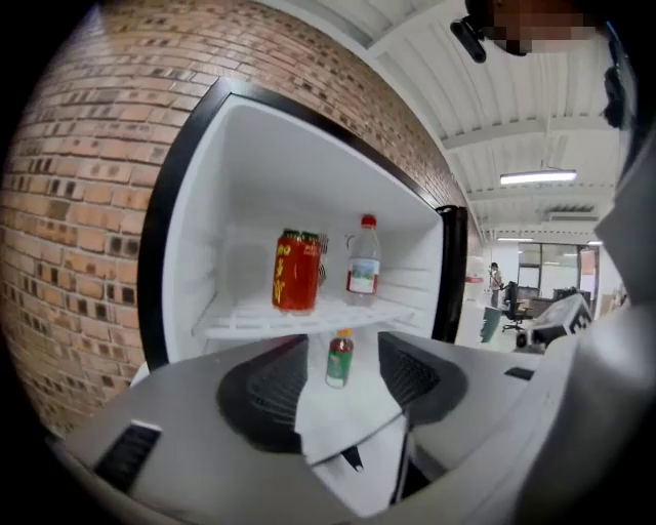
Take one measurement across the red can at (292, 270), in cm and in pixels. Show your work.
True size ≈ 6.3 cm
Endpoints: (273, 269), (318, 273)
Size in pixels = √((318 − 273)² + (273 − 269)²) = 45 px
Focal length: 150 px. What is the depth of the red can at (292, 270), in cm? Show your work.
Distance from the camera = focal length × true size ÷ size in pixels = 150 × 6.3 ÷ 45 = 21.0 cm
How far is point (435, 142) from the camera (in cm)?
122.3
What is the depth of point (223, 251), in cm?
22.3
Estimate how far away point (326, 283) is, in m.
0.37
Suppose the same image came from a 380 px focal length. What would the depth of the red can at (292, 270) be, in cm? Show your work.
Distance from the camera = focal length × true size ÷ size in pixels = 380 × 6.3 ÷ 45 = 53.2 cm
